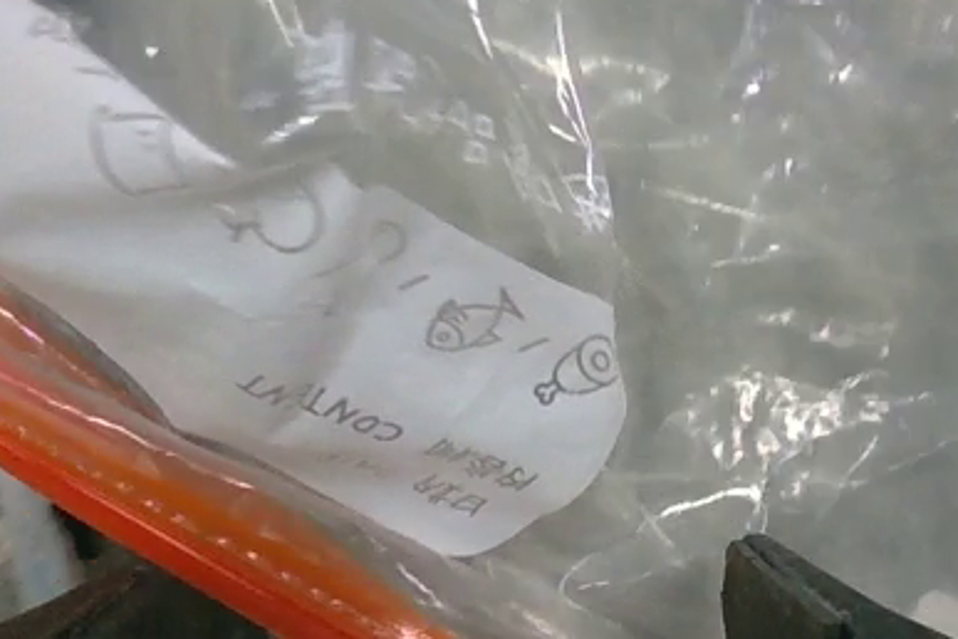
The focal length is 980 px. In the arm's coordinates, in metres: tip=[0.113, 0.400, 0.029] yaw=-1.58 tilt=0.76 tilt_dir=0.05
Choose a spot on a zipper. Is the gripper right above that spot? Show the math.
Zipper: pixel (320, 578)
Going straight down, the gripper lands at: (492, 538)
Offset right in the picture ≈ -0.026 m
Offset up in the picture ≈ -0.006 m
Picture right, in the arm's axes = (cos(yaw), sin(yaw)) = (cos(-1.58), sin(-1.58)) = (-0.009, -1.000)
Picture up, in the arm's axes = (-sin(yaw), cos(yaw)) = (1.000, -0.009)
Move = offset right * picture right + offset up * picture up = -0.026 * (-0.009, -1.000) + (-0.006) * (1.000, -0.009) = (-0.006, 0.026) m
Target = tip + move = (0.113, 0.400) + (-0.006, 0.026) = (0.107, 0.426) m
Length of the move = sqrt((-0.006)^2 + 0.026^2) = 0.027 m
Lined up (within 0.02 m)? 0.027 >= 0.02, so no
